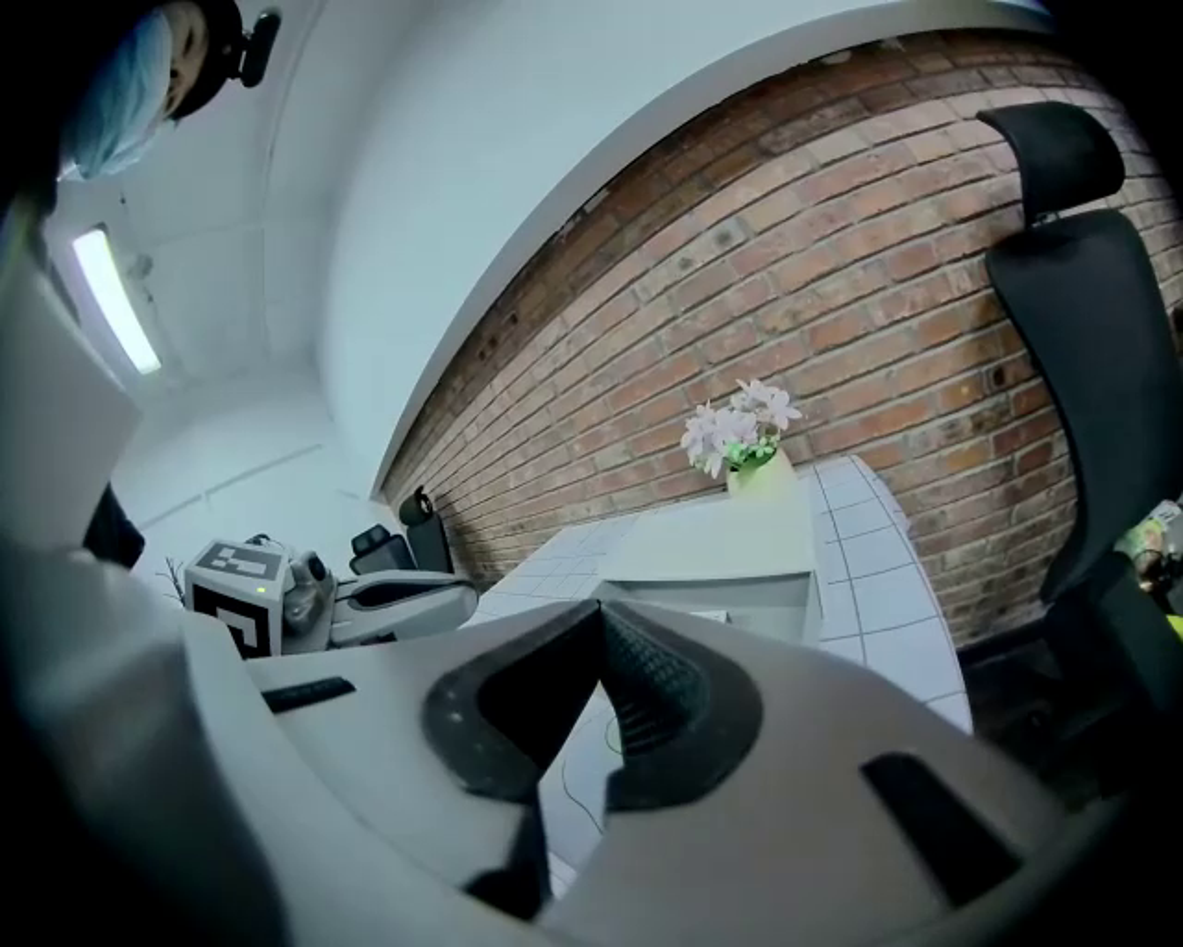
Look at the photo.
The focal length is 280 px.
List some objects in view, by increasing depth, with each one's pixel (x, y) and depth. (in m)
yellow flower pot: [773, 479]; 0.393 m
black office chair: [376, 550]; 2.018 m

